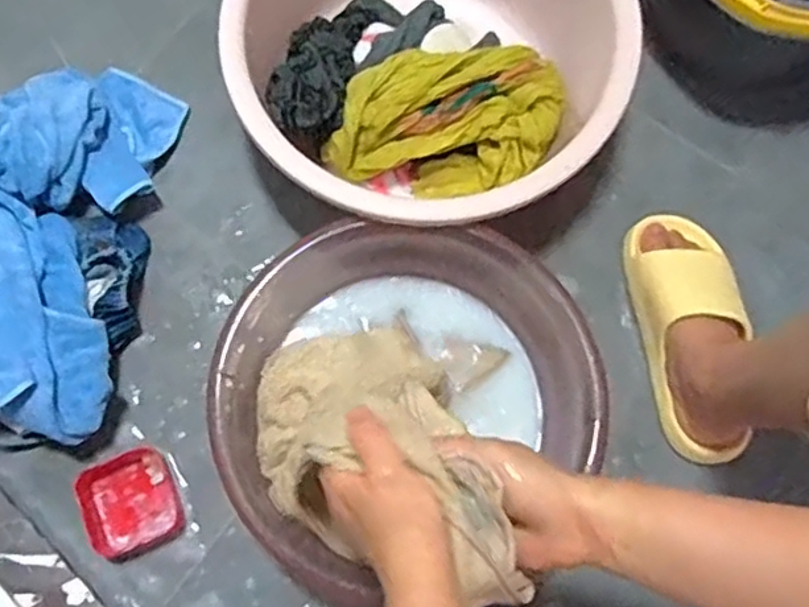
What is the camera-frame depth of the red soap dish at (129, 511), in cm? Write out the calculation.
Opposite edges: (83, 525), (179, 485)
Physical size parallel to the image plane ≈ 10.5 cm
Apparent size = √((179 − 83)² + (525 − 485)²) = 104 px
Focal length ≈ 780 px
Distance = focal length × physical size / apparent size = 780 × 10.5 / 104 = 78.8 cm
